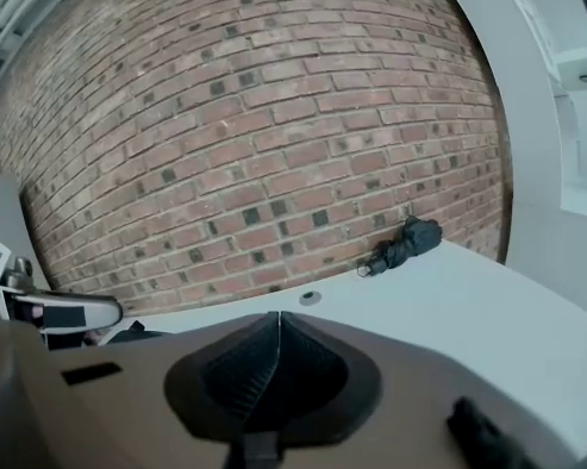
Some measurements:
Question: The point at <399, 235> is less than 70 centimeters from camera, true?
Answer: yep

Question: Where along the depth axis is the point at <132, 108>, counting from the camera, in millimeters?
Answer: about 326 millimeters

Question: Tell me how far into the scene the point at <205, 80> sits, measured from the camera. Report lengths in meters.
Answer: about 0.343 meters

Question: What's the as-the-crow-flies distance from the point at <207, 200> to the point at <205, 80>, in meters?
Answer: about 0.326 meters

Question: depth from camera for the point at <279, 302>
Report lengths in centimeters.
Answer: about 46.8 centimeters

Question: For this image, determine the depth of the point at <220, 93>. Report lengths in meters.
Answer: about 0.360 meters

